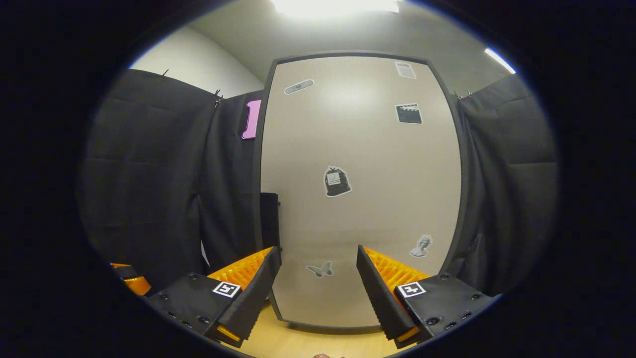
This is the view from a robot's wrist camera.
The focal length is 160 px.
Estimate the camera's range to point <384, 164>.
About 9.2 in.
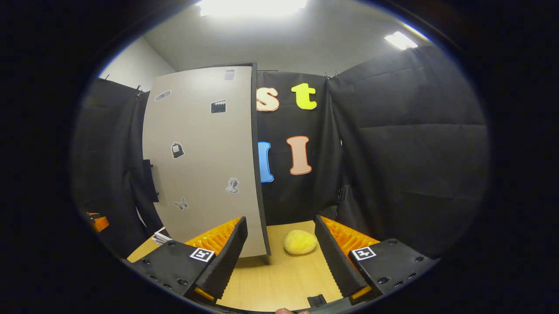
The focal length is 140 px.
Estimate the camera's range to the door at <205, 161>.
About 12.6 in.
